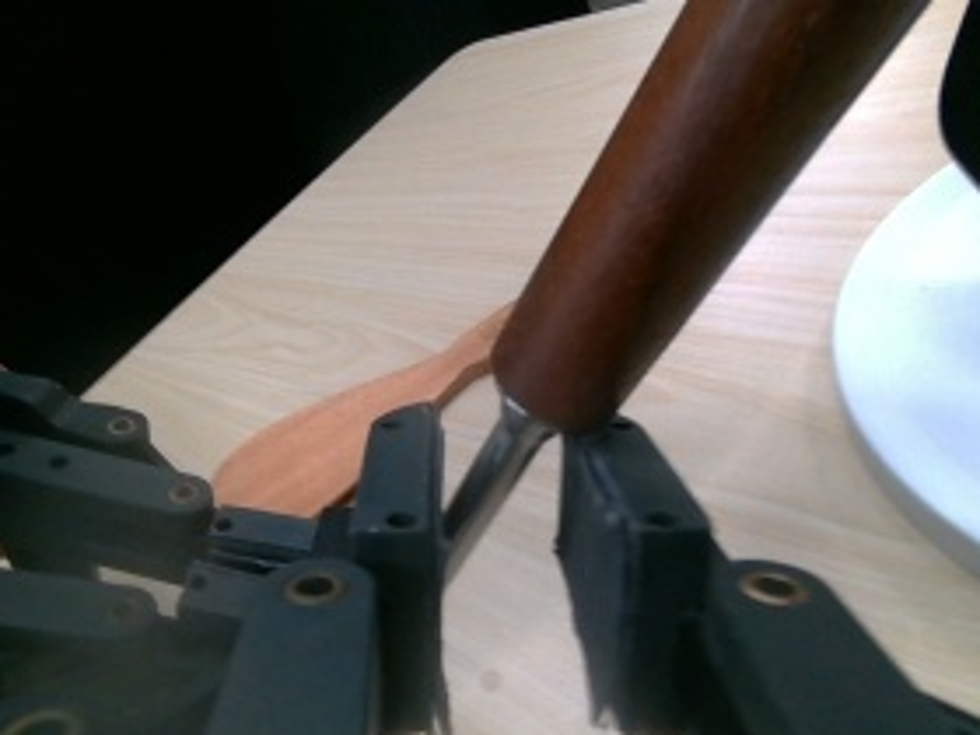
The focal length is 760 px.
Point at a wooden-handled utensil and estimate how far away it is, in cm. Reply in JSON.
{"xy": [288, 474], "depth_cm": 31.1}
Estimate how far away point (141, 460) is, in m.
0.143
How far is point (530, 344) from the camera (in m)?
0.092
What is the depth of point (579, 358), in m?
0.089
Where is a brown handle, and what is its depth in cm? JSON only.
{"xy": [761, 71], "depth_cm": 7.2}
